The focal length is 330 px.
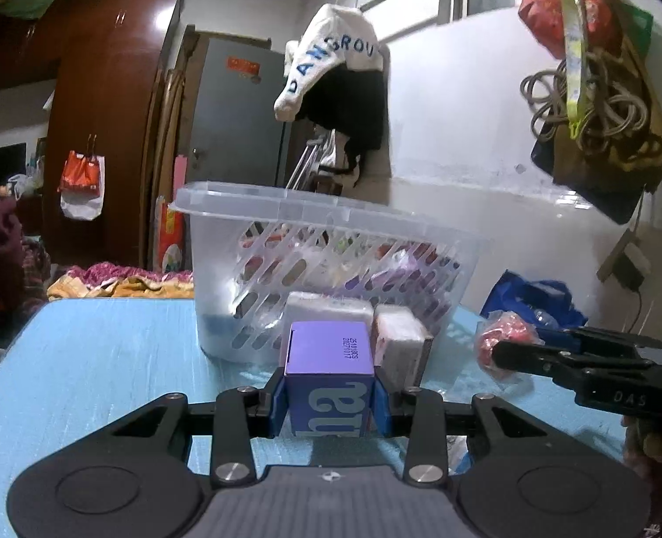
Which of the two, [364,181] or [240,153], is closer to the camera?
[364,181]

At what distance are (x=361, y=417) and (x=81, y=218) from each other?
2.337m

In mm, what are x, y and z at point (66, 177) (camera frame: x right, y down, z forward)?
(-1741, -665, 1573)

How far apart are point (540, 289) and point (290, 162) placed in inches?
91.94

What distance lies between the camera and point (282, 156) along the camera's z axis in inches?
105.58

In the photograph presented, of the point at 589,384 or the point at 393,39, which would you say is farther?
the point at 393,39

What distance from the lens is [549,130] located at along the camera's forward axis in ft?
1.640

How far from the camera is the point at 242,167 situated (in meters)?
2.548

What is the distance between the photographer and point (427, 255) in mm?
263

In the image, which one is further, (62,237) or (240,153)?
(240,153)

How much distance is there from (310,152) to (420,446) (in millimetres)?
1959

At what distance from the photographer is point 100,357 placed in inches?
8.13

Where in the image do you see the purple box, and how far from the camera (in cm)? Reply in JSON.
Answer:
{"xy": [328, 384], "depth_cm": 12.5}

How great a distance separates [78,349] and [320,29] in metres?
1.343

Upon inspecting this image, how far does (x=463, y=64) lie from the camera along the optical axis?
0.922 metres

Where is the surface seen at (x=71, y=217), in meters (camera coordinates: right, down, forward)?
(-1.728, -0.396, 1.659)

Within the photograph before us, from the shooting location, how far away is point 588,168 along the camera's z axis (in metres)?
0.423

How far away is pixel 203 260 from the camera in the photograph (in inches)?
8.47
